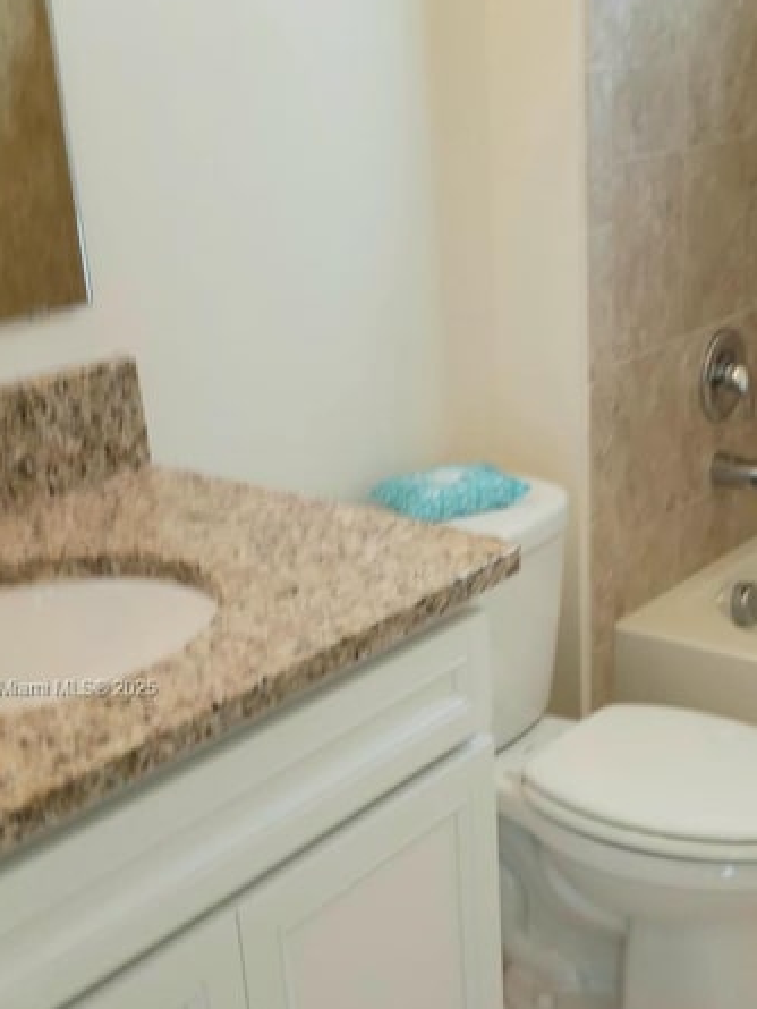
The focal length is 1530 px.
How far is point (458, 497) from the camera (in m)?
2.098
